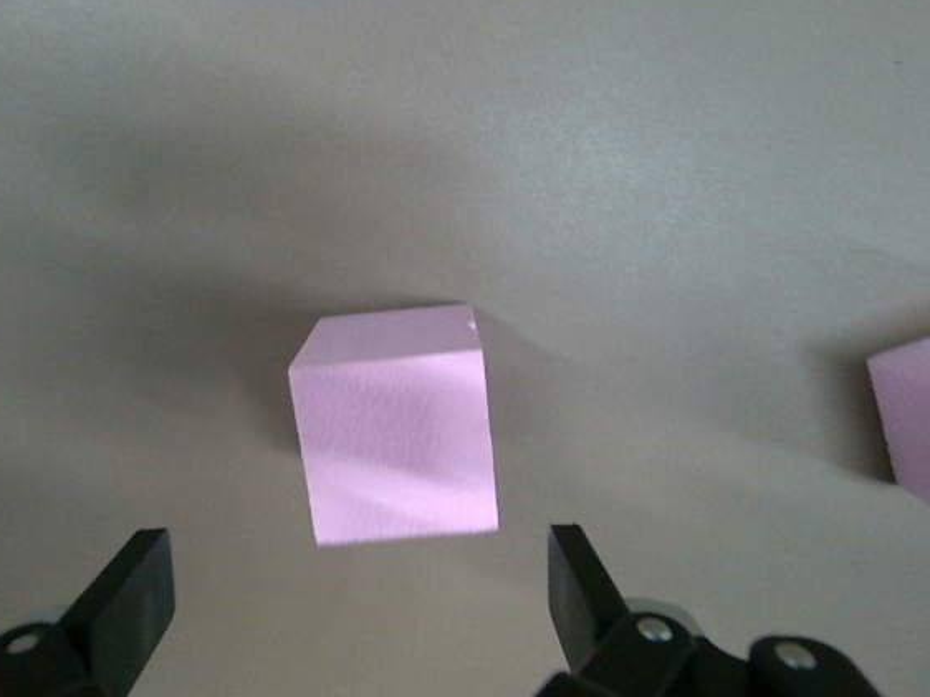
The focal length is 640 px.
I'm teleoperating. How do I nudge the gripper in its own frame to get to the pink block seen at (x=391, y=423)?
right: 0.7 cm, up: 2.1 cm, forward: 2.7 cm
